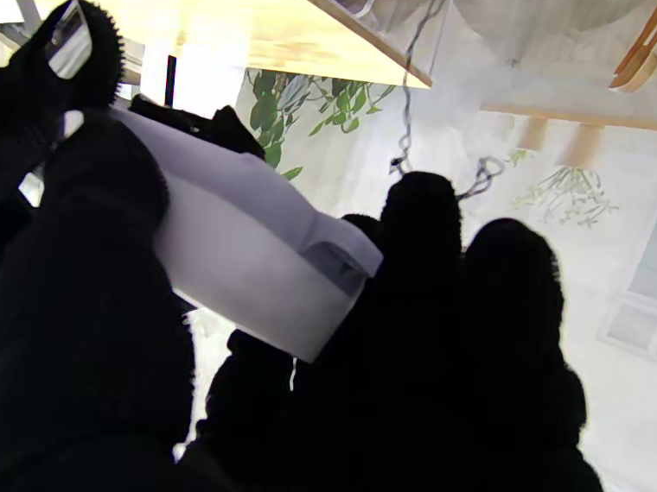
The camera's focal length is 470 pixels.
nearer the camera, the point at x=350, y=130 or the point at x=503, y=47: the point at x=503, y=47
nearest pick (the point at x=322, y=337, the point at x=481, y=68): the point at x=322, y=337
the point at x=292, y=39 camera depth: 381 mm
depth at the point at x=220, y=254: 93 mm
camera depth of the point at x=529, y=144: 569 mm
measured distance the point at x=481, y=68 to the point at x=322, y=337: 617 mm
